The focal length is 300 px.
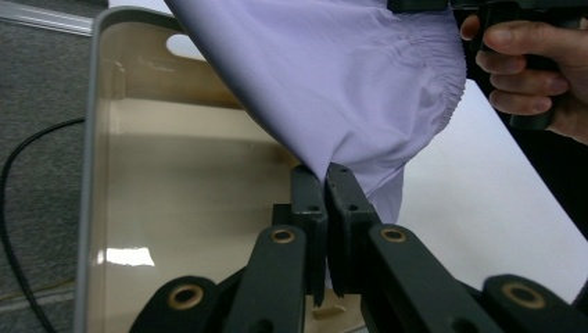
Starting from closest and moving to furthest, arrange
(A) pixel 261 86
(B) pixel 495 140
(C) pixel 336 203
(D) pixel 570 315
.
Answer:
(D) pixel 570 315
(C) pixel 336 203
(A) pixel 261 86
(B) pixel 495 140

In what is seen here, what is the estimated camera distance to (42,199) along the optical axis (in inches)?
30.76

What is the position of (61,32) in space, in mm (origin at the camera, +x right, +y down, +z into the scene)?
(-824, -475, 1063)

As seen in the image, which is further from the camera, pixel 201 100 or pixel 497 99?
pixel 201 100

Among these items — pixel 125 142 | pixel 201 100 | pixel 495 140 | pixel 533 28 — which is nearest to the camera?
pixel 533 28

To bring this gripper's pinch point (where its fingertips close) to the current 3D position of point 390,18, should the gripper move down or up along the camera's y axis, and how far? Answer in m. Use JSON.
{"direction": "up", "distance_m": 0.106}

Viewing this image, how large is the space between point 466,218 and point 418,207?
0.334 ft

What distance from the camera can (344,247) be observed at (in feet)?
0.26

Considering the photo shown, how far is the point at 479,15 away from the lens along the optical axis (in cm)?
22.3

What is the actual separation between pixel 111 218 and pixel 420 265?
9.46 inches

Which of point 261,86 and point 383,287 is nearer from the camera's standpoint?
point 383,287

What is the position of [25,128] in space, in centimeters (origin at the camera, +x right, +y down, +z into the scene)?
(-76.4, -10.7, 85.2)

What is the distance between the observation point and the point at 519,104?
22.1 cm

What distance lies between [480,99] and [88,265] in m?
0.85

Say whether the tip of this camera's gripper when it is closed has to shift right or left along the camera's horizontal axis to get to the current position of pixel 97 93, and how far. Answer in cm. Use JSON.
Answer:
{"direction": "left", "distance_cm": 13.7}

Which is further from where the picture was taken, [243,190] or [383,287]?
[243,190]

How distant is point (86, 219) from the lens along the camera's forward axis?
14.8cm

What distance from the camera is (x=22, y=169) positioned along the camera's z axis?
79.6 cm

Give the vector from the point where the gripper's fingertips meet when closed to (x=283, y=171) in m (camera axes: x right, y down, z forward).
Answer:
(-0.021, 0.000, 0.221)

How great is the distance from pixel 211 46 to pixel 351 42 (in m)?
0.10

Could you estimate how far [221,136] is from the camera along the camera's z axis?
31.9 cm

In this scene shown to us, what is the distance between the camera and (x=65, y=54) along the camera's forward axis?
1027 mm

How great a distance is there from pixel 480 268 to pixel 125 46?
49.2 cm

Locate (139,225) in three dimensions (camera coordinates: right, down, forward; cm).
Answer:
(-12.2, 4.8, 23.9)

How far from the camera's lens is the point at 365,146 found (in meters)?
0.14

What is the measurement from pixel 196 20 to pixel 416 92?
0.14 m

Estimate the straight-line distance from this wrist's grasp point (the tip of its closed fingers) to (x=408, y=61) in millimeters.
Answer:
128
